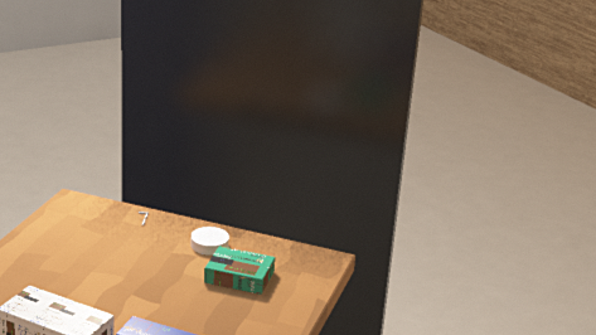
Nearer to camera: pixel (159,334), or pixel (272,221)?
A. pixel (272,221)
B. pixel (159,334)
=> B
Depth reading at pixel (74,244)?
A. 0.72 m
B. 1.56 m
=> B
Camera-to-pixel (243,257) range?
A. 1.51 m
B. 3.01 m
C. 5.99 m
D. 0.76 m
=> A
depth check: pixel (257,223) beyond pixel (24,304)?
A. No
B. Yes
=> B
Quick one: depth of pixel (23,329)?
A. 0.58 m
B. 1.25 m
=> B
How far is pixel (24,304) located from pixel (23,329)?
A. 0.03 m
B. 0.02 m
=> A
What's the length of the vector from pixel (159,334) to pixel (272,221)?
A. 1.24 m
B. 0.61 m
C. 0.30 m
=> B
